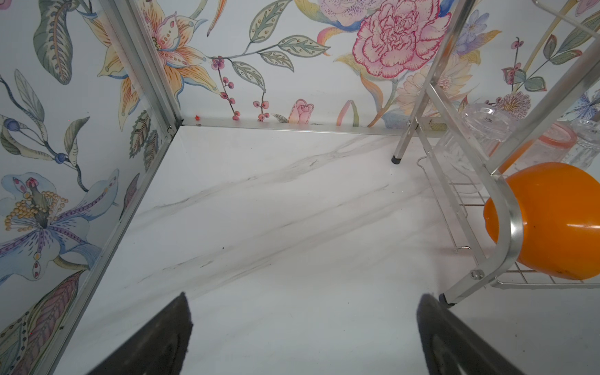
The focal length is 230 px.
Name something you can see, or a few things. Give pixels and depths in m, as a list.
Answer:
- orange bowl (563, 222): 0.214 m

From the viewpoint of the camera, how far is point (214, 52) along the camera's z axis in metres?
0.411

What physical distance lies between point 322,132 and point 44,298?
18.07 inches

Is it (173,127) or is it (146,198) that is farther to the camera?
(173,127)

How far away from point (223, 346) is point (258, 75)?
406 mm

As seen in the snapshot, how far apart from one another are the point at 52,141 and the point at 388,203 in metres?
0.460

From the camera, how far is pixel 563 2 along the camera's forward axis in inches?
13.95

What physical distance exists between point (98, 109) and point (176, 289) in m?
0.272

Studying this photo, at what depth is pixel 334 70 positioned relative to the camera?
17.07 inches

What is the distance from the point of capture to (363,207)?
37.1cm

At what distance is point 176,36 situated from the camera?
0.391 m

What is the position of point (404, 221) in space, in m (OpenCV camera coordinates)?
(0.163, 0.048, 0.360)

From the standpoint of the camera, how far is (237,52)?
0.411m

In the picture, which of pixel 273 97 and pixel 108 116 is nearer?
pixel 108 116

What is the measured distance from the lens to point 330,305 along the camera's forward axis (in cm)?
28.7

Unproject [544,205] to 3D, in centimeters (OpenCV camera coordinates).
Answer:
(24.1, 1.6, 22.4)

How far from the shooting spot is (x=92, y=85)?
1.081 ft

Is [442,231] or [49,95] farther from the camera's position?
[442,231]
